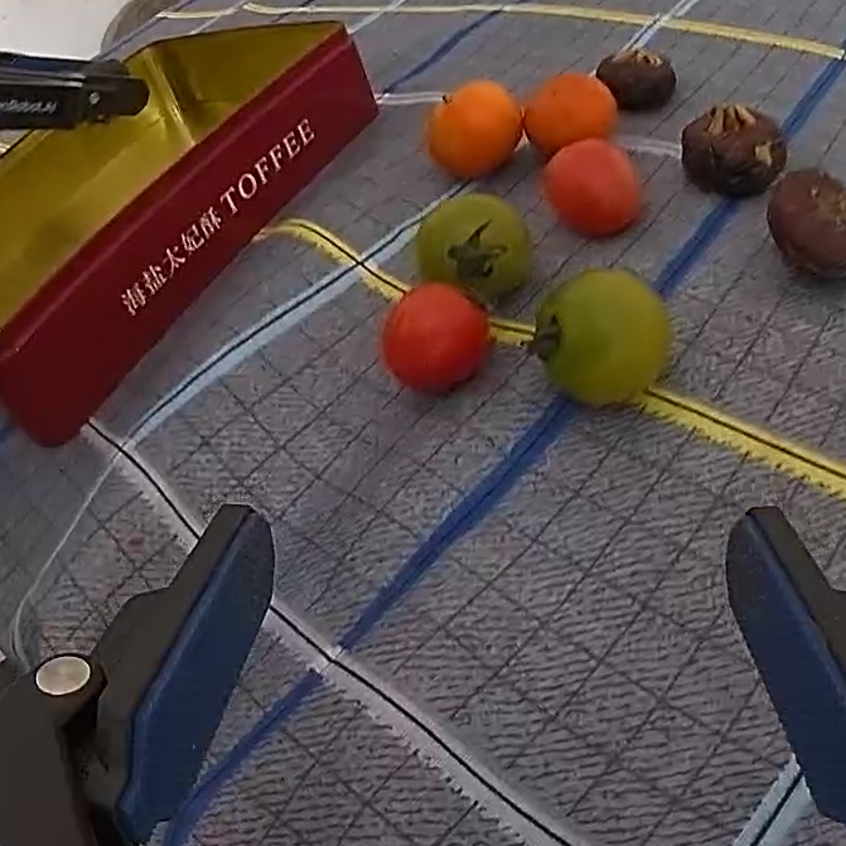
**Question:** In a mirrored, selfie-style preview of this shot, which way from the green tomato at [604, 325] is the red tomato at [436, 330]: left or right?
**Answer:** right

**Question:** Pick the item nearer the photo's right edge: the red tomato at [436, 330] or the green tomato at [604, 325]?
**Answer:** the green tomato

